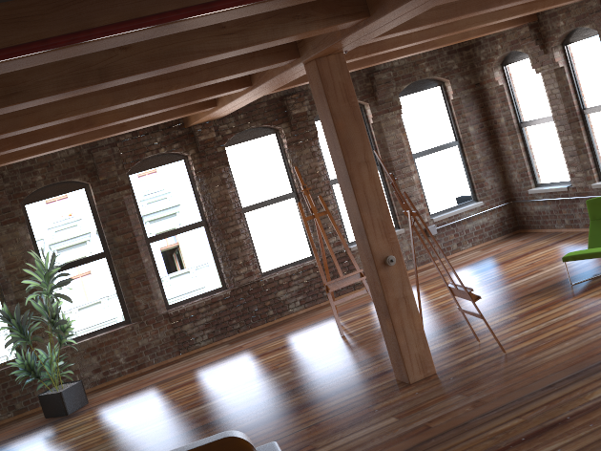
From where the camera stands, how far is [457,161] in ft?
45.1

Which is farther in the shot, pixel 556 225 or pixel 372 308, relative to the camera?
pixel 556 225

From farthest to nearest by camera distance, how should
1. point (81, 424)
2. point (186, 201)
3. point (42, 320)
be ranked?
point (186, 201) → point (42, 320) → point (81, 424)

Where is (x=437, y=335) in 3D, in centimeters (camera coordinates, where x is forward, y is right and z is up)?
(917, 147, -118)

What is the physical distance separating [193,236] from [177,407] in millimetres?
3378

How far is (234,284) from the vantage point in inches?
483

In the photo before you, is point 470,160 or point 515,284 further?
point 470,160

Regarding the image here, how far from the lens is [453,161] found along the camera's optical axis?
13.7 meters

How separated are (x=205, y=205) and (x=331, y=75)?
5.00m

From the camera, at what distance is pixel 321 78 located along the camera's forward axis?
24.8ft

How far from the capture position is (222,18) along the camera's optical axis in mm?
4385

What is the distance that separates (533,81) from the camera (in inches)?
501

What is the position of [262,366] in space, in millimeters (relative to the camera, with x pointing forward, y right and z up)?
(10088, -448, -1665)

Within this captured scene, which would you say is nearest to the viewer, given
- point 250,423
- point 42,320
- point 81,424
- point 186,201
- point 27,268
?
point 250,423

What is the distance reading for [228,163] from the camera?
12.2 metres

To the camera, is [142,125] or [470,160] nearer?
[142,125]

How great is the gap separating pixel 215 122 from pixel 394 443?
6721mm

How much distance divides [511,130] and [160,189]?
18.3 feet

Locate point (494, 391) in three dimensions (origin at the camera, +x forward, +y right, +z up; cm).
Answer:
(700, 159, -135)

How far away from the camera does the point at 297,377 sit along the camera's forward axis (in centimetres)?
915

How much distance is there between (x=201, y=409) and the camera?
9.02m

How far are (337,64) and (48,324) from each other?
563 cm

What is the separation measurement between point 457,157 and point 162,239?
5.00 m
